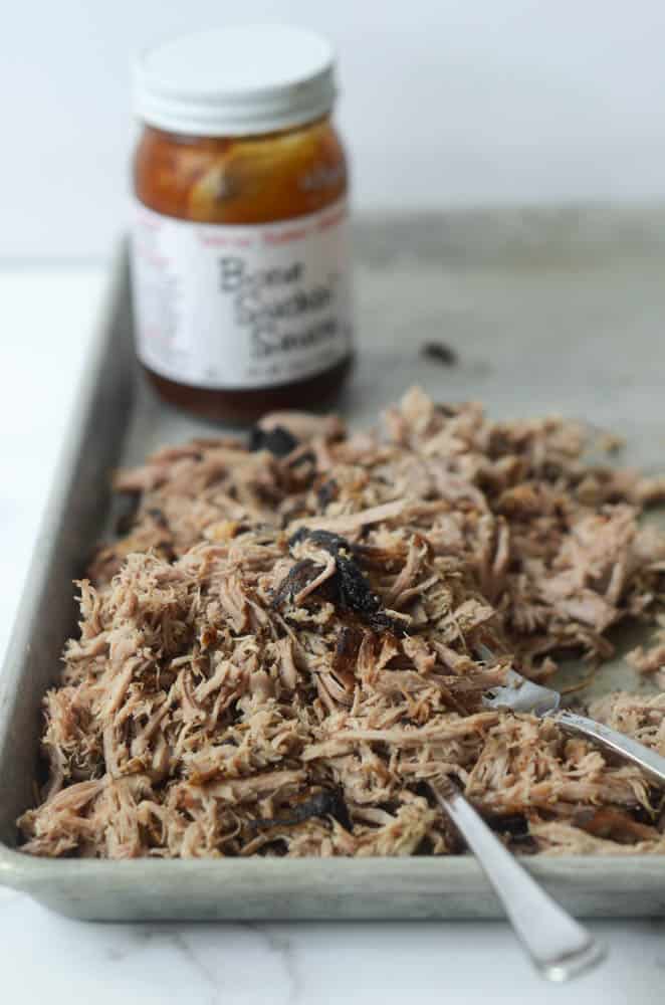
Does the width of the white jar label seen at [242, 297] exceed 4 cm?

Yep

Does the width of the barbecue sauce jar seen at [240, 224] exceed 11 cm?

Nope

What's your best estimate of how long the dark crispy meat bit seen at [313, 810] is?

2.5 cm

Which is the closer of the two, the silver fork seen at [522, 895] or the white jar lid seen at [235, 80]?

The silver fork

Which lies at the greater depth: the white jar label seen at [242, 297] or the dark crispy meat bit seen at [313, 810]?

The white jar label

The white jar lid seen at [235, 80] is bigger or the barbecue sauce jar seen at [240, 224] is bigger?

The barbecue sauce jar

